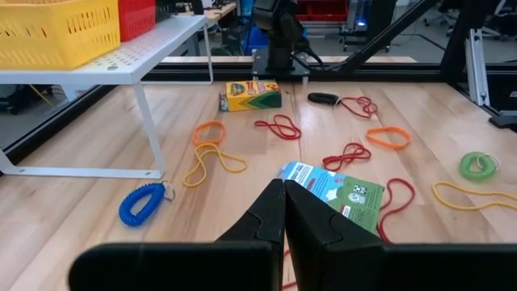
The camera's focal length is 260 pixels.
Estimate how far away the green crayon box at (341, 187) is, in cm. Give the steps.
Actual span: about 10.0 cm
Edges: (296, 161), (379, 210)
Apparent span = sqrt((379 - 296)^2 + (210 - 161)^2) = 96 px
Distance from the camera = focal length * actual span / apparent span = 260 * 10.0 / 96 = 27.1 cm
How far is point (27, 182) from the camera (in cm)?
32.6
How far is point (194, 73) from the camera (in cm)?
57.8
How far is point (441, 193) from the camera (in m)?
0.30
